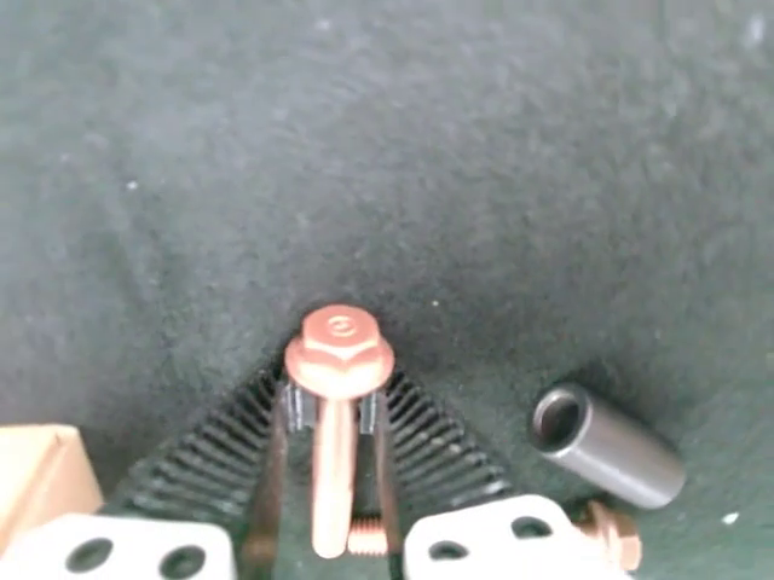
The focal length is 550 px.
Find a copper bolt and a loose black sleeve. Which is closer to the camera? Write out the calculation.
Copper bolt: at (336, 353), depth ≈ 11.4 cm
Loose black sleeve: at (604, 446), depth ≈ 13.8 cm
Compare the depths: 11.4 < 13.8
Closer: copper bolt
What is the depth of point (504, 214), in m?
0.127
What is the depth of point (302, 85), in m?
0.115
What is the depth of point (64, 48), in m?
0.110
